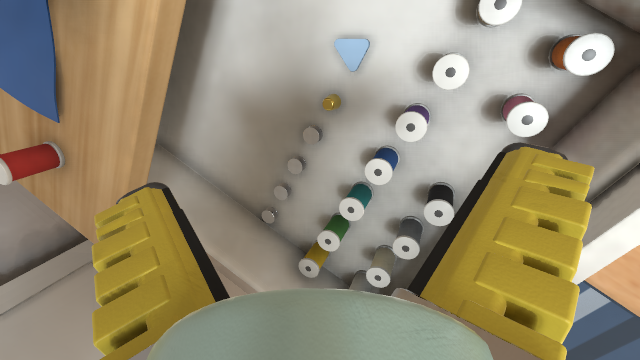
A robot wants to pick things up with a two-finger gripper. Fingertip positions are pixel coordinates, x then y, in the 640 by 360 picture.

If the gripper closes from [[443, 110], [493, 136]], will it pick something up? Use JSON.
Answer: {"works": false, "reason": "finger_hits_object"}

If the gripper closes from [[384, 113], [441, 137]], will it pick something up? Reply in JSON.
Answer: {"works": true}

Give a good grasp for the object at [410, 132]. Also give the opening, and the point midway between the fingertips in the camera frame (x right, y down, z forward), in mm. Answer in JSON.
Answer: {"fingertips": [[392, 107], [438, 132]], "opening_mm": 50, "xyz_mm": [93, -59, 308]}

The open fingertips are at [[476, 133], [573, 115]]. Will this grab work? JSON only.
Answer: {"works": false, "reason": "blocked"}

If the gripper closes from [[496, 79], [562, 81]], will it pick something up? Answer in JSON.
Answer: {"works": false, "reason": "slips"}

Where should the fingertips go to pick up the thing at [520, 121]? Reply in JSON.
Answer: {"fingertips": [[493, 130], [551, 92]]}

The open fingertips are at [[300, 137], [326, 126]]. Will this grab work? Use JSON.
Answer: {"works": true}

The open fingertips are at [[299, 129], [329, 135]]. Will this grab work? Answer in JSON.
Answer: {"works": true}

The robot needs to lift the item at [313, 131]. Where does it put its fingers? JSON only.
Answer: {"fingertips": [[299, 131], [329, 136]]}

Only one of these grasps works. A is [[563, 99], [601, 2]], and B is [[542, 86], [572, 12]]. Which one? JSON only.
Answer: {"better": "B", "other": "blocked"}

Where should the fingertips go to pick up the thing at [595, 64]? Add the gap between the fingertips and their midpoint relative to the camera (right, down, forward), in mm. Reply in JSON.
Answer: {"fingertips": [[525, 39], [627, 69]], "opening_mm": 74, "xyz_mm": [197, -98, 244]}

